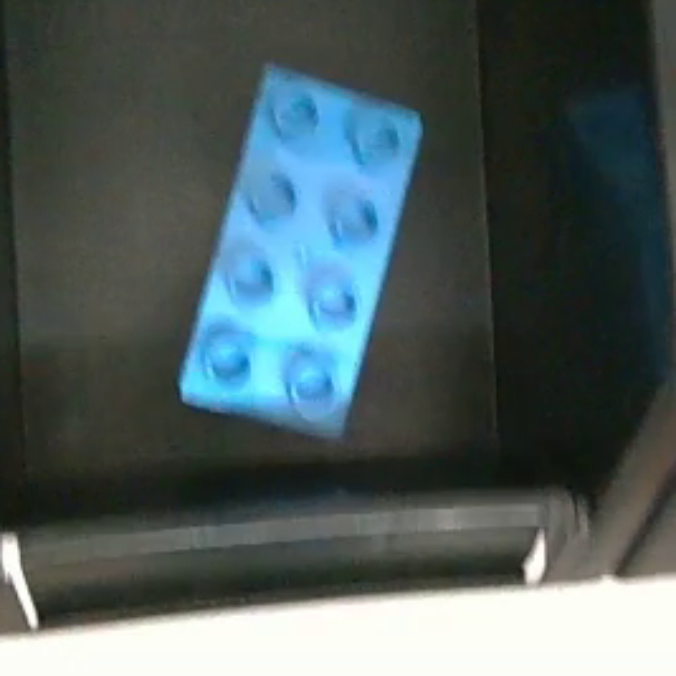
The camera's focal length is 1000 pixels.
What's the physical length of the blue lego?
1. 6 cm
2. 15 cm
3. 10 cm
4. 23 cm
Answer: 1.
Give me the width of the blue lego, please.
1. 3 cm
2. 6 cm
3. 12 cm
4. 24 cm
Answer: 1.
